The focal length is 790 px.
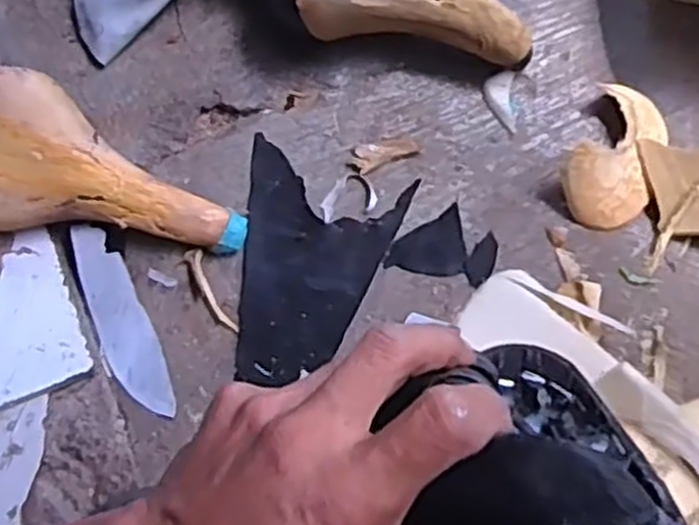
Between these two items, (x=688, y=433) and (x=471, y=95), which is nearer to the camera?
(x=688, y=433)

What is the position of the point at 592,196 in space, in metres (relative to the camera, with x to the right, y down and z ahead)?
(0.193, -0.057, 0.678)

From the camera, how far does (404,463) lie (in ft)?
0.887

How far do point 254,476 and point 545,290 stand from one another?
44.6 cm

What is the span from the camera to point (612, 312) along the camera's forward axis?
693 millimetres

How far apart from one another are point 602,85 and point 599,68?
0.023 meters

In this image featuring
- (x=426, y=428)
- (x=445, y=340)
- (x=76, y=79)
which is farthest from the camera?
(x=76, y=79)

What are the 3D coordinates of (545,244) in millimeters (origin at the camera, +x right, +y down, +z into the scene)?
(159, -18, 695)

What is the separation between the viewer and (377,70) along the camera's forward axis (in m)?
0.702

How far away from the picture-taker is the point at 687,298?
712mm

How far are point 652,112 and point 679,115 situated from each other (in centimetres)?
3.8

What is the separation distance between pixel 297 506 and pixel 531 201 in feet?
1.572

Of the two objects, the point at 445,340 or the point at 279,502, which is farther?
the point at 445,340

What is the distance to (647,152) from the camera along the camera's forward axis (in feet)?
2.253

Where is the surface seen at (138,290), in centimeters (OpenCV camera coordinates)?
(-17.9, 2.3, 64.9)

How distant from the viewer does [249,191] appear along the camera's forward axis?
26.45 inches

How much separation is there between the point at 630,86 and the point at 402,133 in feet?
0.645

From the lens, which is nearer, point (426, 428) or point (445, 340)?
point (426, 428)

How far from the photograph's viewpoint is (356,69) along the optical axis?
70.0cm

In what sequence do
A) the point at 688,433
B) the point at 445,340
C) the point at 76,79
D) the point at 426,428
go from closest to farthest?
the point at 426,428 < the point at 445,340 < the point at 688,433 < the point at 76,79

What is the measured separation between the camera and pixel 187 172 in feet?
2.201

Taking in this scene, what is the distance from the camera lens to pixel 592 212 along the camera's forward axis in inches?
26.84

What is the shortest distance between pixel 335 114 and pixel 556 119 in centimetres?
19.2
